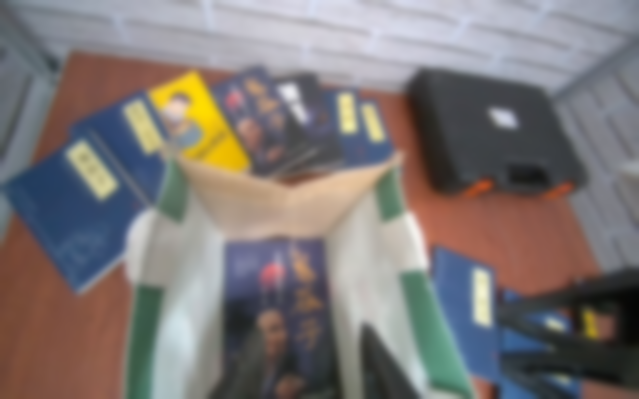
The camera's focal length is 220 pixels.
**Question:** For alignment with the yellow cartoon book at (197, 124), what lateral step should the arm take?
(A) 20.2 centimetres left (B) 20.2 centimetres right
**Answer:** A

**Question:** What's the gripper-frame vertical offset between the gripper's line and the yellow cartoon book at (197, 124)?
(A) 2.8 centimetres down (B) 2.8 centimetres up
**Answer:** B

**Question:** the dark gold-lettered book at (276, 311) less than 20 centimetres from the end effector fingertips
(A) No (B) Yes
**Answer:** A

